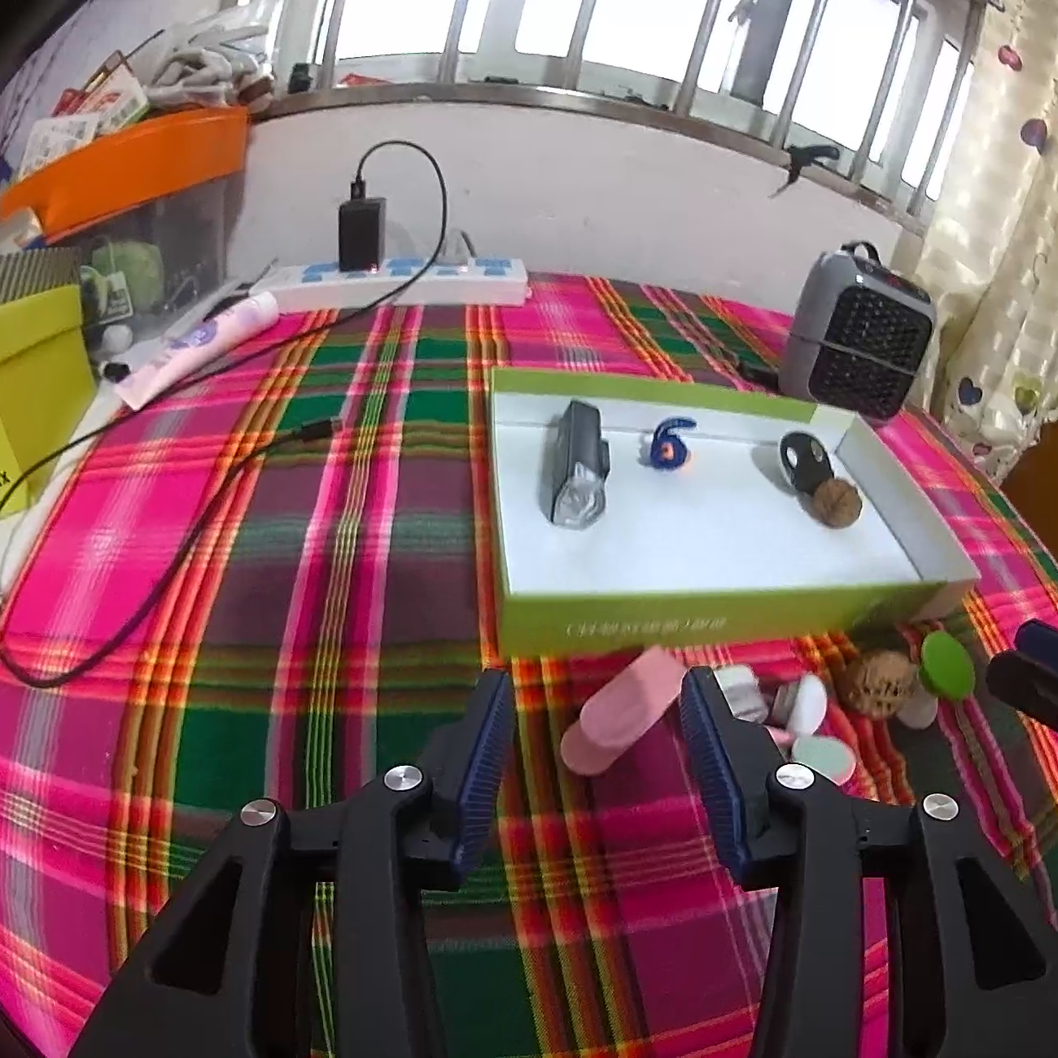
Pick the farther one: the black disc or the power strip.
=> power strip
Now determine: the walnut or the green-walled white tray, which is farther from the camera?
=> walnut
gripper aperture needed for the pink case (cm)? No need to be exact. Number only.
=> 2
Which of the black bike light and the pink case is at the greater distance from the camera?
=> black bike light
